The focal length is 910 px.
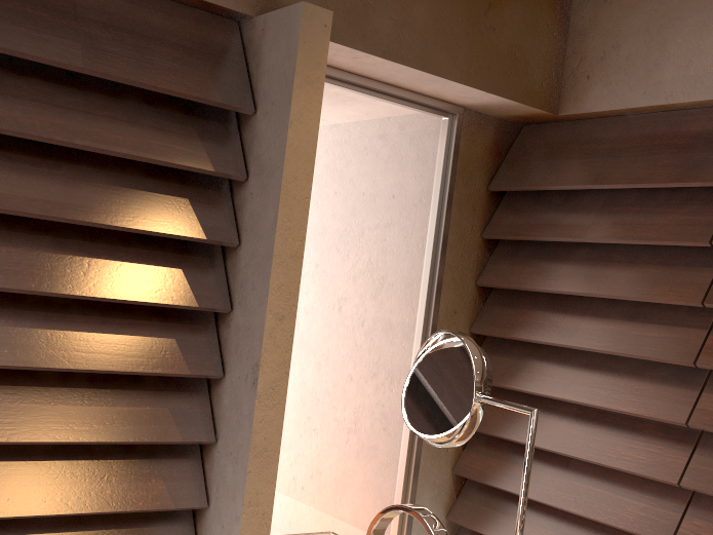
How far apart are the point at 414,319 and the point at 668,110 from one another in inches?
45.9

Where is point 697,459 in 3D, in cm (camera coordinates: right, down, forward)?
(107, 60, 286)

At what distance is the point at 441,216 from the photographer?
3540 millimetres

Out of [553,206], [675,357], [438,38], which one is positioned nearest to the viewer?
[675,357]

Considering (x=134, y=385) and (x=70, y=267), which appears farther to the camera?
(x=134, y=385)

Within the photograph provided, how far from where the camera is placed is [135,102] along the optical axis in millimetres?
2472

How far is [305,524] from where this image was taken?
323cm

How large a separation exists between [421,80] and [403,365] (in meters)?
1.06

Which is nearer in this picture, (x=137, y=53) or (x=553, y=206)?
(x=137, y=53)

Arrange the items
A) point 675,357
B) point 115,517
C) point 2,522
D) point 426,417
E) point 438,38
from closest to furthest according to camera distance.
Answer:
point 426,417 → point 2,522 → point 115,517 → point 675,357 → point 438,38

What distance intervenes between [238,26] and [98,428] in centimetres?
125

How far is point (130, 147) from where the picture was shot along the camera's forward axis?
7.83ft

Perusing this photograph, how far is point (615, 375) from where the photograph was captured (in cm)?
315

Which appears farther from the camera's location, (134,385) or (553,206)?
(553,206)

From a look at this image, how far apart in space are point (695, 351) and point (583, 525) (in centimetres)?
76

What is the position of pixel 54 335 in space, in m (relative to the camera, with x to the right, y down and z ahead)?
(-0.78, 0.17, 2.32)

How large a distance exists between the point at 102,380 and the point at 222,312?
0.40 metres

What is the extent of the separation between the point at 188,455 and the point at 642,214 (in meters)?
1.71

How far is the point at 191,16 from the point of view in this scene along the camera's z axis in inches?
103

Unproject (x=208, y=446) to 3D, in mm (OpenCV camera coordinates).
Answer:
(-431, 521, 2619)

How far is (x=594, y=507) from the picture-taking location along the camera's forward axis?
3.10m

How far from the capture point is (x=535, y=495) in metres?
3.28

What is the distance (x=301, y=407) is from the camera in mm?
3190
